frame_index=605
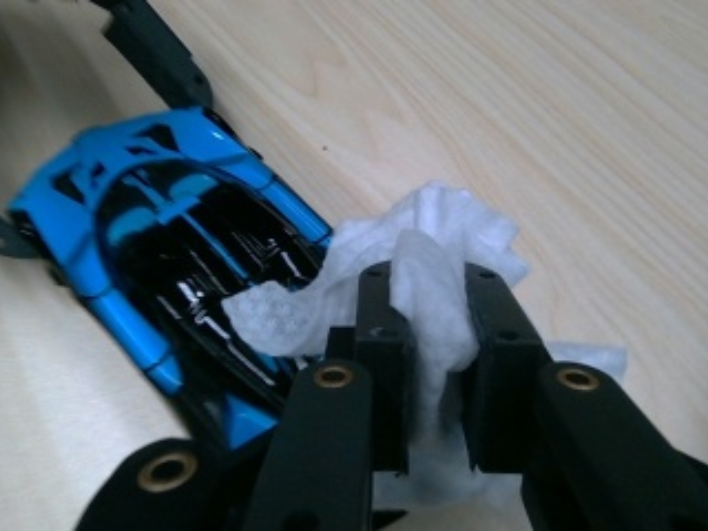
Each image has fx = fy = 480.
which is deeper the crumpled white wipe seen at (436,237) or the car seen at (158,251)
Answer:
car
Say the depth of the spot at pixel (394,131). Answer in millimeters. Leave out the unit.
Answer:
189
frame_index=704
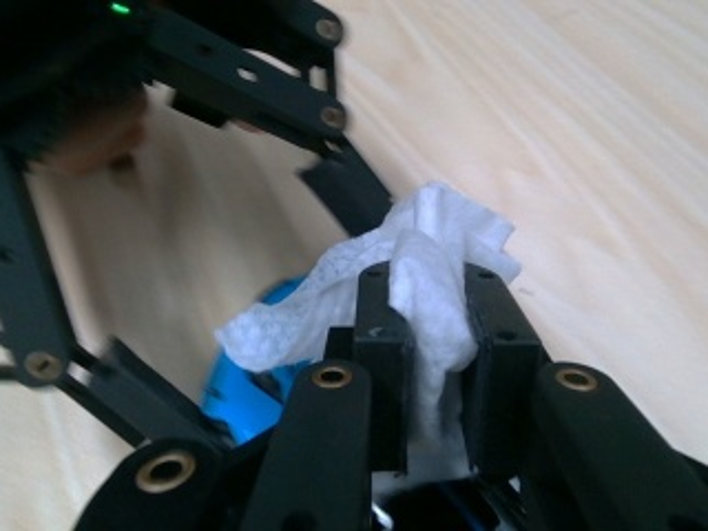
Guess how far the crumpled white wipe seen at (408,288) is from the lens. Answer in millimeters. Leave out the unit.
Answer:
79
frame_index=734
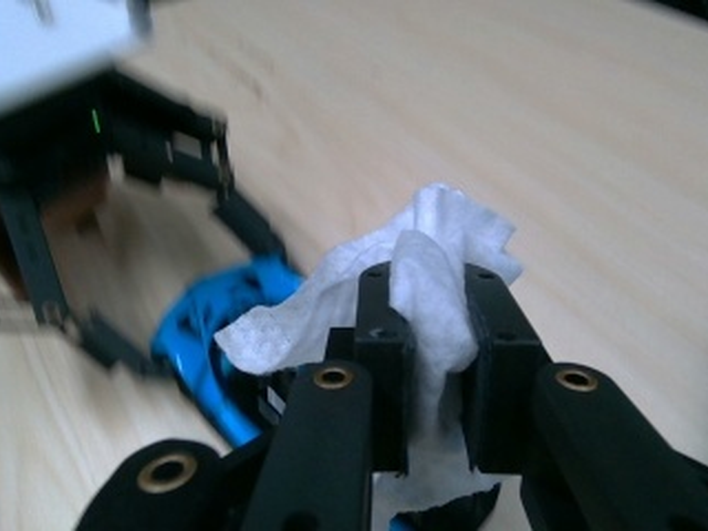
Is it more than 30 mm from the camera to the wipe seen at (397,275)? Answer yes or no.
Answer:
Yes
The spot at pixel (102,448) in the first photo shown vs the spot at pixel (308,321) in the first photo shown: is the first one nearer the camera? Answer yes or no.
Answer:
No
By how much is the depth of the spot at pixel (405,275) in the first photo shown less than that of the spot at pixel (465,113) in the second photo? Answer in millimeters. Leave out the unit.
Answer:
109
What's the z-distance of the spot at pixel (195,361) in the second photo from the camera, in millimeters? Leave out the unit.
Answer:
147
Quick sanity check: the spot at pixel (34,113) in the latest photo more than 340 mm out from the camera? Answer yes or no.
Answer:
No
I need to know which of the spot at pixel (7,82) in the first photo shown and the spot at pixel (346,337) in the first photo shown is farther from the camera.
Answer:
spot at pixel (7,82) in the first photo shown
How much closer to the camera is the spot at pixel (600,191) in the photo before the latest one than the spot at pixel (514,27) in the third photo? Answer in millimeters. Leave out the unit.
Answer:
225
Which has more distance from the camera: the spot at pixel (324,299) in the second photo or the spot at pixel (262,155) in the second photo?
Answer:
spot at pixel (262,155) in the second photo
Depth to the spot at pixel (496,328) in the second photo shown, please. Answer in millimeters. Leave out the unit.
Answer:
72
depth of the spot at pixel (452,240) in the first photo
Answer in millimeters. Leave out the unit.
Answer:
91
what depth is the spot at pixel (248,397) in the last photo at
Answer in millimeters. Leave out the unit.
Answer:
172
